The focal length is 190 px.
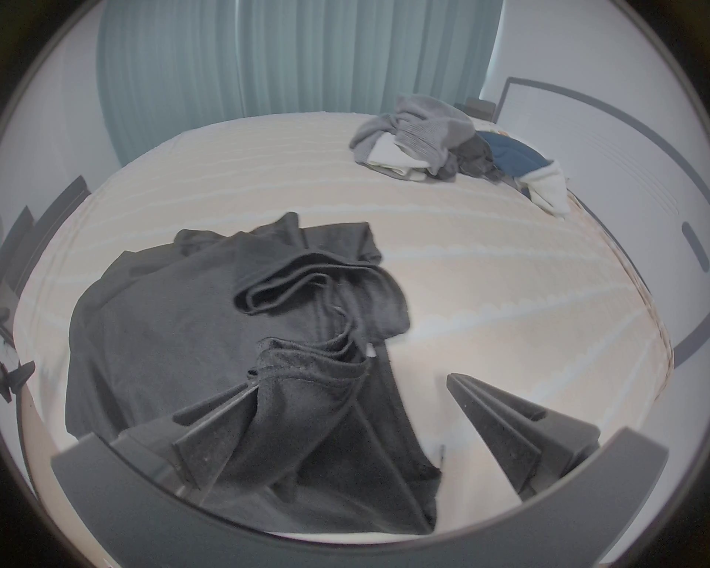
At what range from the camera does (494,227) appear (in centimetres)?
22.6

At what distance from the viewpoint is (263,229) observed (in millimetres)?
161

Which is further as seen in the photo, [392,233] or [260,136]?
[260,136]

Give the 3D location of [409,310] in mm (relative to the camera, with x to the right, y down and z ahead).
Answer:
(41, 20, 142)

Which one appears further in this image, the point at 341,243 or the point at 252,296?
the point at 341,243

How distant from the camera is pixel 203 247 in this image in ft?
0.456

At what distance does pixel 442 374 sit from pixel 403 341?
0.035 m

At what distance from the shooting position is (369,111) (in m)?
1.051

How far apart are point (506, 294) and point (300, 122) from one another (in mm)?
836

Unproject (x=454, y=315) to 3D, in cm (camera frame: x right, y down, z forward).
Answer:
(7.9, 2.5, 14.1)

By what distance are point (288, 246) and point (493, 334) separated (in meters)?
0.174

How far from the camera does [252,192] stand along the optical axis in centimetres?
23.0

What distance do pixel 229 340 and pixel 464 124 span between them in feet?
1.496

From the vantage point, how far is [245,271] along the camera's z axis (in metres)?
0.111

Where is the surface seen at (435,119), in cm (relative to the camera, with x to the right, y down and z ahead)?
(12.8, -26.1, 23.3)

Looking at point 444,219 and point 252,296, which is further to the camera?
point 444,219

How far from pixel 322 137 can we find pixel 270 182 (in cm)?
30.0

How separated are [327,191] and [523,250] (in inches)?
10.80

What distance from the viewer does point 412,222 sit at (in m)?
0.209

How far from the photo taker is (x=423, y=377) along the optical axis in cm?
11.3

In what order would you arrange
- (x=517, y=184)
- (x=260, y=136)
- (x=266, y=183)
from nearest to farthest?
(x=266, y=183) < (x=517, y=184) < (x=260, y=136)

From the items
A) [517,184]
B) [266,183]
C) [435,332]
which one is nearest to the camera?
[435,332]

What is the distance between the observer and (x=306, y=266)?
0.113 m
